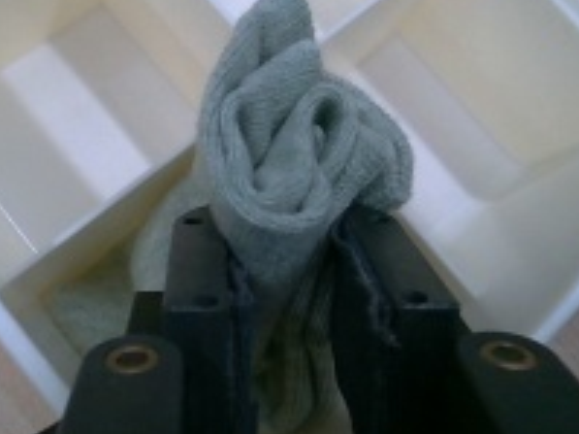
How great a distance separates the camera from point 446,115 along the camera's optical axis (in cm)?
18.7

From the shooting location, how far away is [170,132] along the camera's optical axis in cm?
16.5

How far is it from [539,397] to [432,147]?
12.6 cm

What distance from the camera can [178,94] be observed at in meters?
0.168

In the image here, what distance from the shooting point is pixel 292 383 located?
0.104 m

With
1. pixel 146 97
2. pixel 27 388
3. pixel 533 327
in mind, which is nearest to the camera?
pixel 533 327

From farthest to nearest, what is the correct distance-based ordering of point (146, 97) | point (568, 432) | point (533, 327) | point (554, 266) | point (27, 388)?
point (146, 97)
point (27, 388)
point (554, 266)
point (533, 327)
point (568, 432)

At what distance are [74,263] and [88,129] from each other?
0.052m

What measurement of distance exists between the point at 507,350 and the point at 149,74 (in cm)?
12.6

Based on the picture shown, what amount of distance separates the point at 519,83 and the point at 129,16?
0.103 m

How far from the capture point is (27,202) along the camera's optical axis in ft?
0.500

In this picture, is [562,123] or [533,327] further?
[562,123]

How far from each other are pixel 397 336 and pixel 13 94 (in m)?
0.126

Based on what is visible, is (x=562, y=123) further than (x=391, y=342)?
Yes

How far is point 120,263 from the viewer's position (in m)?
0.128

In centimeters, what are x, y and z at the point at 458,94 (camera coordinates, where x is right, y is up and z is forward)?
(4.8, 3.5, 18.8)

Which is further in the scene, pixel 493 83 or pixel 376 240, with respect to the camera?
pixel 493 83

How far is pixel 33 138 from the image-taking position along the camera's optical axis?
156 millimetres

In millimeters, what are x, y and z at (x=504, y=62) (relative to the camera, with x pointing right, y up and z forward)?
(55, 40, 169)

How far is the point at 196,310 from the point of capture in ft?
0.241

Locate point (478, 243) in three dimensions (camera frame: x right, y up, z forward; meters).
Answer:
(0.046, -0.006, 0.161)

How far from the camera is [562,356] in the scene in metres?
0.179

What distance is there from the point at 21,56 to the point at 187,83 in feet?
0.146
